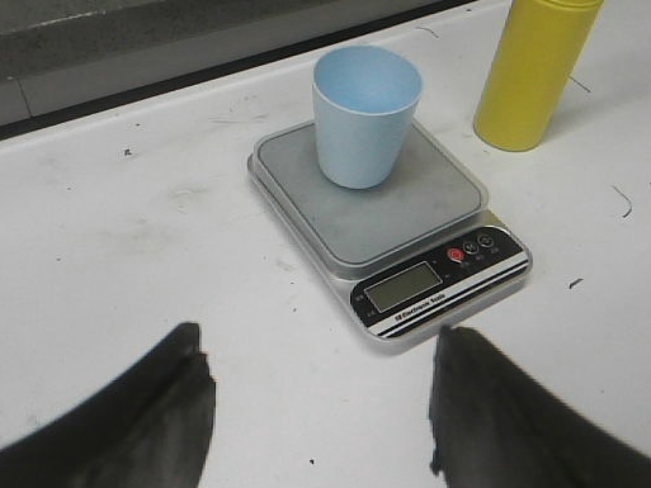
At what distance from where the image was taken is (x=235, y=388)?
397 mm

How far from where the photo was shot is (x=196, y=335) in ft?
0.365

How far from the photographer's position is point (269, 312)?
0.434 m

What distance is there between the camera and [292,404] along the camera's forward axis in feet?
1.290

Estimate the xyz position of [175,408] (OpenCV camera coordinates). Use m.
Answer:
(-0.023, 0.025, 0.097)

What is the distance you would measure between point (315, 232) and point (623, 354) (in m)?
0.228

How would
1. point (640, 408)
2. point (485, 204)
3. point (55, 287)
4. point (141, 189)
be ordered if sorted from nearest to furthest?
point (640, 408), point (55, 287), point (485, 204), point (141, 189)

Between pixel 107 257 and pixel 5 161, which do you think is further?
pixel 5 161

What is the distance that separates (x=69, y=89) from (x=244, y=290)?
9.62 inches

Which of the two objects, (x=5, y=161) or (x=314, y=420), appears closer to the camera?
(x=314, y=420)

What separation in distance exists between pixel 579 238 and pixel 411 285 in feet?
0.530

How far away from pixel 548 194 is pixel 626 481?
48.8 cm

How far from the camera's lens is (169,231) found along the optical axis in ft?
1.554

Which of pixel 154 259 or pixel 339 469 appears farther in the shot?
pixel 154 259

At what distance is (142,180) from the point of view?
1.659 feet

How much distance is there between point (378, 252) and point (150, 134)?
0.241m

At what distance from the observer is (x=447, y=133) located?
56.9 cm

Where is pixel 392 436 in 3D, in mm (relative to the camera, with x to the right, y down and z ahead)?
(41, 118, 384)

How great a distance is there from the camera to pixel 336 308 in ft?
1.440

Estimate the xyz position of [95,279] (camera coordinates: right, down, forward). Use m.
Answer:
(-0.162, 0.025, 0.442)

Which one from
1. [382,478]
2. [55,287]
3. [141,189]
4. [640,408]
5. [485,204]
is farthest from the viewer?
[141,189]

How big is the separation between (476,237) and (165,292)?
22.8 centimetres

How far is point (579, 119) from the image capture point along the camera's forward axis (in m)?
0.594
